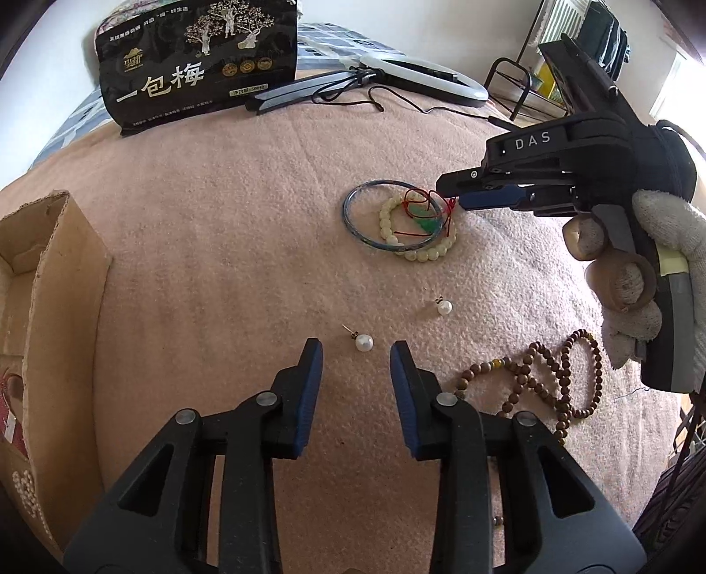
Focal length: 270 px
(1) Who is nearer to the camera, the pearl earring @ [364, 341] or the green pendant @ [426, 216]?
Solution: The pearl earring.
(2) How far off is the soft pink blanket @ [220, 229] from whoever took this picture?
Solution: Approximately 16.1 cm.
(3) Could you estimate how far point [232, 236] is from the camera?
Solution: Approximately 16.0 cm.
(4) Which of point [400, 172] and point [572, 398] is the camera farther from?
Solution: Point [400, 172].
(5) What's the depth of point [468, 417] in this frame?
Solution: Approximately 6.6 cm.
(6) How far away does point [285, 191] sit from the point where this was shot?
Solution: Approximately 18.6 cm.
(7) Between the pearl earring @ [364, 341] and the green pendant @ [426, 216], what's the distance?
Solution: Approximately 10.8 cm.
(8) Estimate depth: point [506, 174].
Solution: Approximately 14.1 cm.
